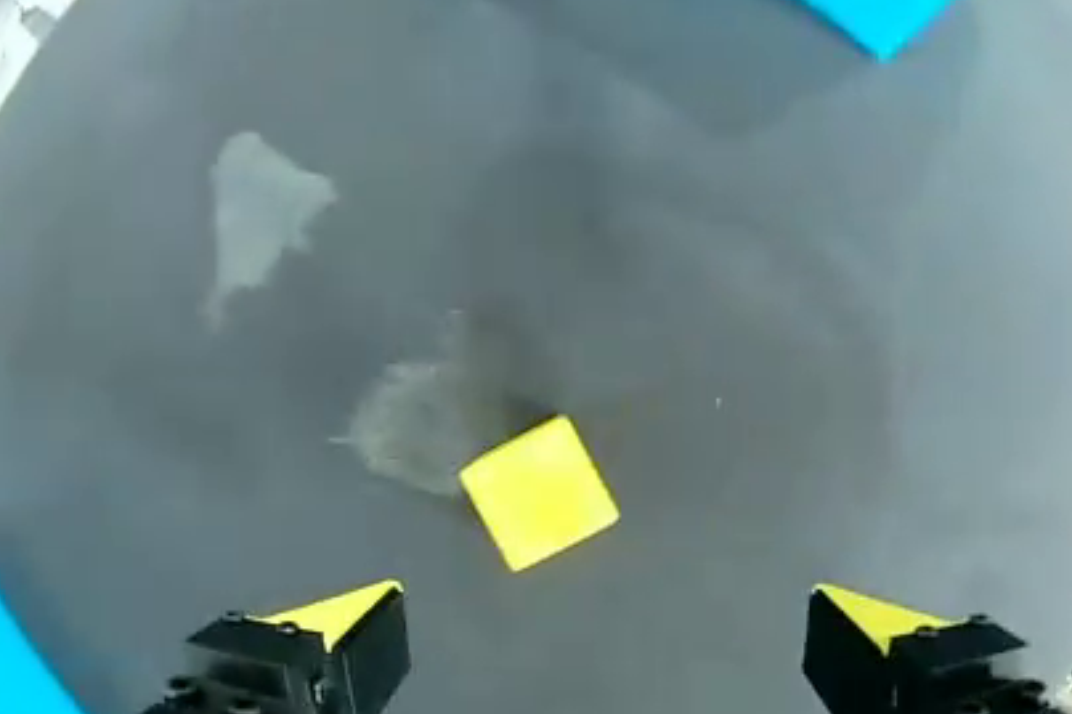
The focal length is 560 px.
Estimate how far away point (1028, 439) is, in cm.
19.2
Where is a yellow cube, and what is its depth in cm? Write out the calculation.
Position in the image: (539, 495)
Endpoints: (483, 524), (592, 465)
Size in the image = √((592 - 483)² + (524 - 465)²) = 124 px
True size ≈ 3.3 cm
Distance from the camera = focal length · true size / size in the image = 560 · 3.3 / 124 = 14.9 cm
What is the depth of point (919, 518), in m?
0.184
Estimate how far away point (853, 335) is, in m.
0.183
